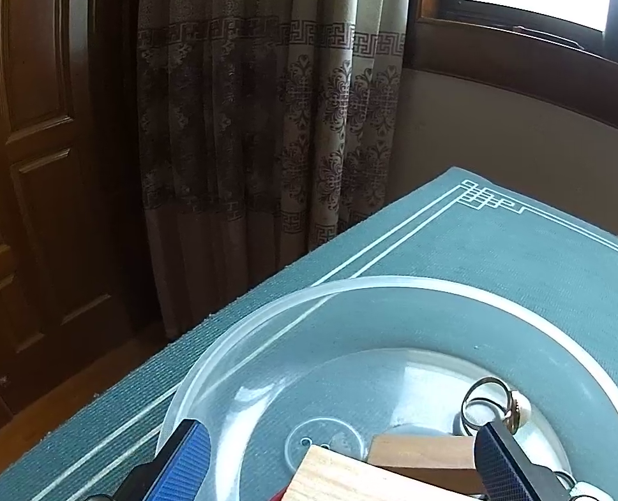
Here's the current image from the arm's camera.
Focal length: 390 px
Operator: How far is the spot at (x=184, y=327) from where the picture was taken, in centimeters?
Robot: Depth: 111.7 cm.
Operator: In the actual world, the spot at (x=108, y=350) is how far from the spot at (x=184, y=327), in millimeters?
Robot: It's about 305 mm.
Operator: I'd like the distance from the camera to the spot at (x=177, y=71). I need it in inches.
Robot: 28.9 in or so.
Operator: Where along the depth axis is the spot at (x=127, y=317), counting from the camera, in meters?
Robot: I'd estimate 1.166 m.
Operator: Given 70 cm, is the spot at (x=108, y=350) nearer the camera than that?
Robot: No
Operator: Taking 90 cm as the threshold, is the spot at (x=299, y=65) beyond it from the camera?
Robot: No
